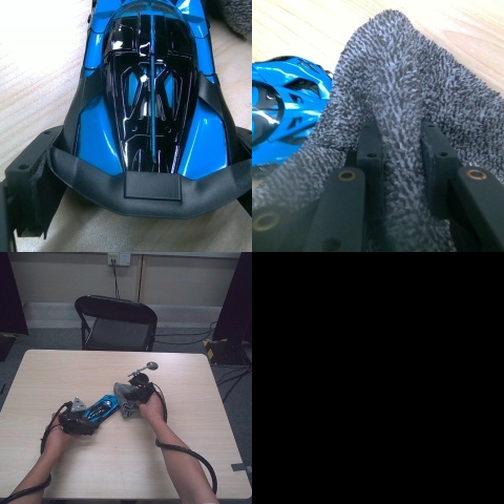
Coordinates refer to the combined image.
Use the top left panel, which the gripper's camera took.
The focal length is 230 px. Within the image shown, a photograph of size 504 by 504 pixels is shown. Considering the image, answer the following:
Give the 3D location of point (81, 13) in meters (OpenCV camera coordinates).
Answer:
(-0.033, -0.082, 0.165)

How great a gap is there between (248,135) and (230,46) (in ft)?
0.296

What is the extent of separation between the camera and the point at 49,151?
7.2cm

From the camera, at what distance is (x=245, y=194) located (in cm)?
7.9

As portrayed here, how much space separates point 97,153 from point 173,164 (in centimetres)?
2.4

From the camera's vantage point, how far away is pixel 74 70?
0.447 ft

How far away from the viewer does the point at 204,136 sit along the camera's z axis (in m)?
0.076

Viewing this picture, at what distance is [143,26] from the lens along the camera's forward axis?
0.300ft

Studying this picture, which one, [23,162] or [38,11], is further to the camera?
[38,11]

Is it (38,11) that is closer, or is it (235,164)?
(235,164)

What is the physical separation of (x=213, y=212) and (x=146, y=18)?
86mm

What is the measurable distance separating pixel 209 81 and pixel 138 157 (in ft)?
0.145

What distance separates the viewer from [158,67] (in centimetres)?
8.3

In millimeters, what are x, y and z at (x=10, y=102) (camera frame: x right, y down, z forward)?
(-64, -13, 124)

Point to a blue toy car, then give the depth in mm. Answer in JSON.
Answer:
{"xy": [152, 95], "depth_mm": 79}

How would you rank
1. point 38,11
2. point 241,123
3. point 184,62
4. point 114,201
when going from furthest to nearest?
1. point 38,11
2. point 241,123
3. point 184,62
4. point 114,201

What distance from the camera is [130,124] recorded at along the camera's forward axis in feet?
0.250

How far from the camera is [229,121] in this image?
79 mm
